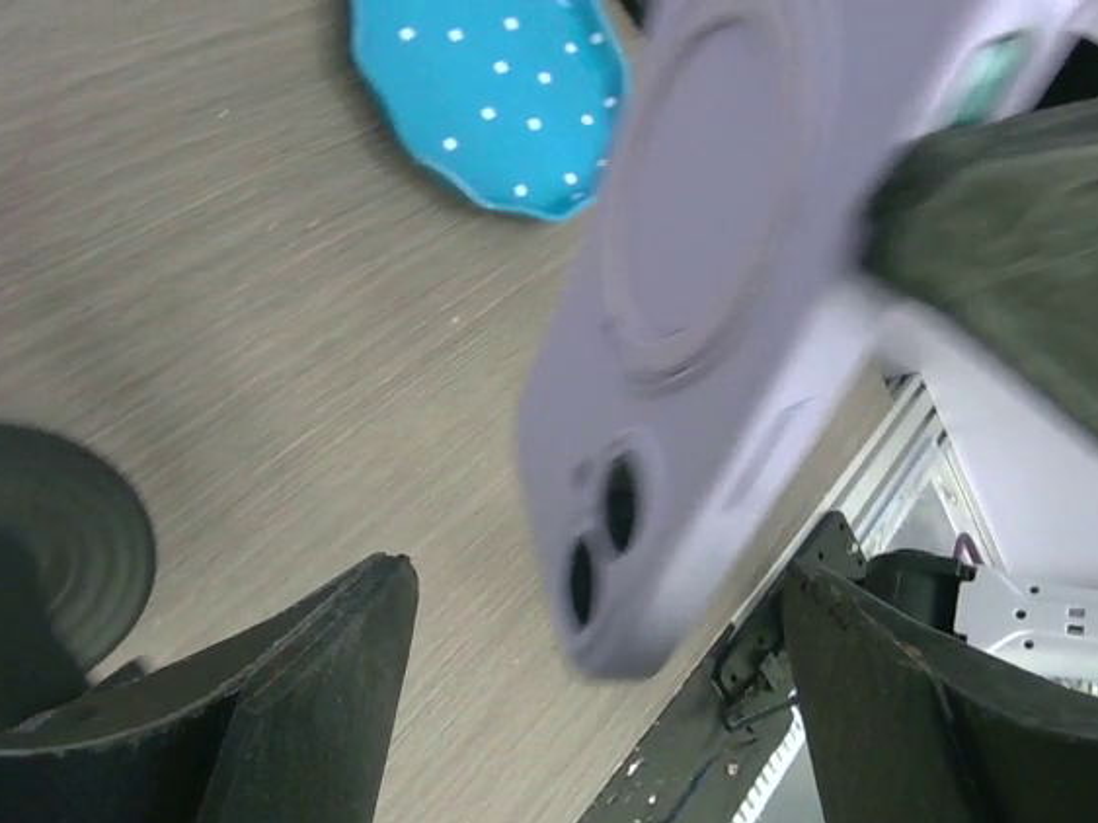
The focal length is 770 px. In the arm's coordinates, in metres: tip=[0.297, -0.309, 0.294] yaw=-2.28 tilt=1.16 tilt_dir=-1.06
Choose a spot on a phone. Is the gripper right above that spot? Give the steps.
Phone: pixel (714, 330)
Going straight down, the gripper lands at: (242, 583)
Error right in the picture: about -0.023 m (as if seen from straight overhead; perspective puts the point's pixel right of the landing spot)
Error up in the picture: about 0.027 m
Picture right, in the arm's axes = (cos(yaw), sin(yaw)) = (cos(-2.28), sin(-2.28)) = (-0.651, -0.759)
Picture up, in the arm's axes = (-sin(yaw), cos(yaw)) = (0.759, -0.651)
Move = error right * picture right + error up * picture up = -0.023 * (-0.651, -0.759) + 0.027 * (0.759, -0.651) = (0.035, 0.000) m
New position = tip + move = (0.297, -0.309) + (0.035, 0.000) = (0.332, -0.309) m
Distance to move = sqrt(0.035^2 + 0.000^2) = 0.035 m
Lined up (within 0.02 m)? 0.035 >= 0.02, so no
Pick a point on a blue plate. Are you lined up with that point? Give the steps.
Blue plate: pixel (502, 92)
Going straight down, the gripper lands at: (242, 583)
Error right in the picture: about 0.124 m
Error up in the picture: about 0.301 m
Picture right, in the arm's axes = (cos(yaw), sin(yaw)) = (cos(-2.28), sin(-2.28)) = (-0.651, -0.759)
Picture up, in the arm's axes = (-sin(yaw), cos(yaw)) = (0.759, -0.651)
Move = error right * picture right + error up * picture up = 0.124 * (-0.651, -0.759) + 0.301 * (0.759, -0.651) = (0.148, -0.290) m
New position = tip + move = (0.297, -0.309) + (0.148, -0.290) = (0.445, -0.599) m
Distance to move = sqrt(0.148^2 + (-0.290)^2) = 0.326 m
Lined up (within 0.02 m)? 0.326 >= 0.02, so no
